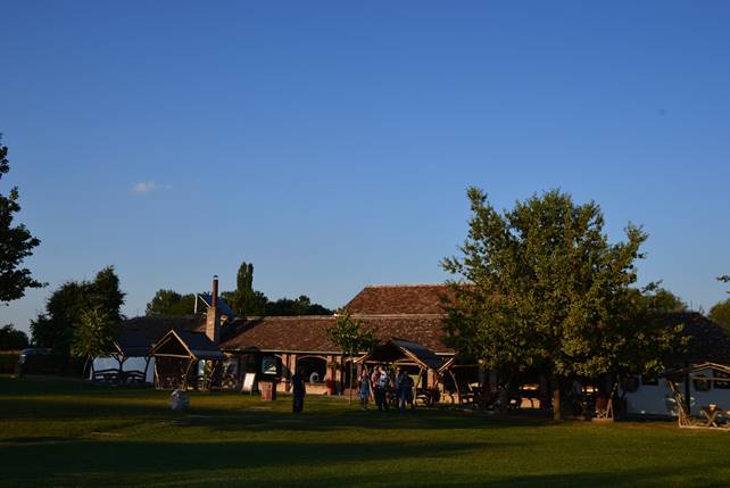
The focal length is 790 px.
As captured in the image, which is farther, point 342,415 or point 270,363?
point 270,363

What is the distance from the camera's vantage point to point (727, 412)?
91.6 feet

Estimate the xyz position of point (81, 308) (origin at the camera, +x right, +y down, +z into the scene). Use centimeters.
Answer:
(-2004, 458, 5616)

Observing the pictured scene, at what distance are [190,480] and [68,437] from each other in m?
8.10

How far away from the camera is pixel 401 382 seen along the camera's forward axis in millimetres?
31203

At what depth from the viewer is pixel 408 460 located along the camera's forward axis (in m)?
16.1

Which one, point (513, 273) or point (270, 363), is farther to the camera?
point (270, 363)

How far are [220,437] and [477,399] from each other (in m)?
15.9

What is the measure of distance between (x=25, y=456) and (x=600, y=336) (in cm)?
1967

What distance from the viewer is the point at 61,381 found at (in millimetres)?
50750

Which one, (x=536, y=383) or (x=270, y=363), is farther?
(x=270, y=363)

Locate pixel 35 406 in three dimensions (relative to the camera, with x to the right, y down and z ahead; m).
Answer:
(-11.62, 5.74, 28.06)

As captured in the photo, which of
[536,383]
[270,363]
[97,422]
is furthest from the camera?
[270,363]

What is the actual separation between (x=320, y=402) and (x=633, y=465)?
21.3 metres

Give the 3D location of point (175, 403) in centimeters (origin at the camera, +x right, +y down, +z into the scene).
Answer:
(-641, 539, 2692)

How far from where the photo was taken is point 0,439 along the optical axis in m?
18.5

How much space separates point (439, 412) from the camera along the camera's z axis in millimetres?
31891

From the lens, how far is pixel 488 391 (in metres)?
33.3

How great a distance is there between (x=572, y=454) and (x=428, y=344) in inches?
846

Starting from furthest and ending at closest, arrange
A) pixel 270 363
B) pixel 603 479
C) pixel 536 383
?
pixel 270 363 → pixel 536 383 → pixel 603 479

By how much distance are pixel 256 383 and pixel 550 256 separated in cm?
2049

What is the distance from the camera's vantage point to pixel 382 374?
31578mm

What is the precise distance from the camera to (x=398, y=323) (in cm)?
4325
